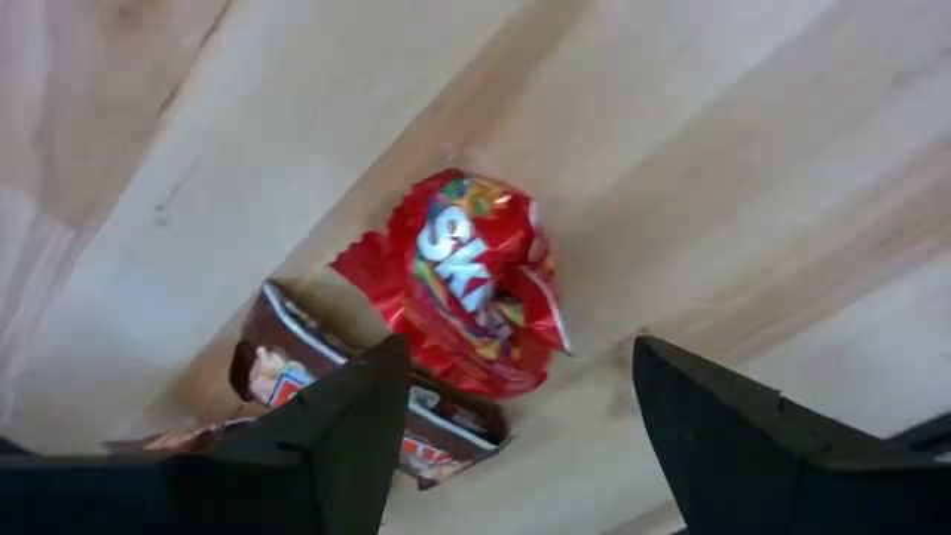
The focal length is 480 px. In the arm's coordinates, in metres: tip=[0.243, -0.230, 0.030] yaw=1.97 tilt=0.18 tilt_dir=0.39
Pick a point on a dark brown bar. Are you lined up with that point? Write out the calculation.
Dark brown bar: at (305, 348)
Where the gripper would land: (520, 324)
Error right in the picture ≈ -0.060 m
Error up in the picture ≈ -0.017 m
Picture right, in the arm's axes = (cos(yaw), sin(yaw)) = (cos(1.97), sin(1.97)) = (-0.389, 0.921)
Picture up, in the arm's axes = (-sin(yaw), cos(yaw)) = (-0.921, -0.389)
Move = error right × picture right + error up × picture up = -0.060 × (-0.389, 0.921) + (-0.017) × (-0.921, -0.389) = (0.039, -0.049) m
Goal = tip + move = (0.243, -0.230) + (0.039, -0.049) = (0.282, -0.279) m
Length of the move = √(0.039² + (-0.049)²) = 0.063 m
Lined up (within 0.02 m)? 0.063 ≥ 0.02, so no
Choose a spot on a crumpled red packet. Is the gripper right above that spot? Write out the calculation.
Crumpled red packet: at (468, 283)
Where the gripper would land: (520, 324)
Error right in the picture ≈ -0.013 m
Error up in the picture ≈ 0.015 m
Picture right, in the arm's axes = (cos(yaw), sin(yaw)) = (cos(1.97), sin(1.97)) = (-0.389, 0.921)
Picture up, in the arm's axes = (-sin(yaw), cos(yaw)) = (-0.921, -0.389)
Move = error right × picture right + error up × picture up = -0.013 × (-0.389, 0.921) + 0.015 × (-0.921, -0.389) = (-0.009, -0.018) m
Goal = tip + move = (0.243, -0.230) + (-0.009, -0.018) = (0.234, -0.248) m
Length of the move = √((-0.009)² + (-0.018)²) = 0.02012 m
Lined up (within 0.02 m)? 0.02012 ≥ 0.02, so no
